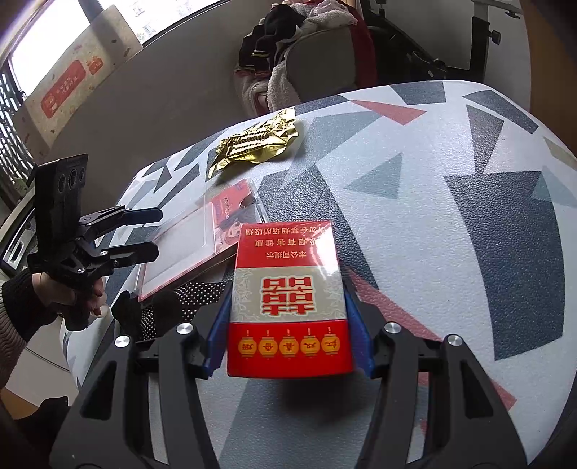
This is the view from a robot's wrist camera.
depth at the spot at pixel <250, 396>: 10.5cm.
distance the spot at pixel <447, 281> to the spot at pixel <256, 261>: 11.0cm.
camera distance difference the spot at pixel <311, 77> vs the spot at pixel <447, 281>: 49.2cm.
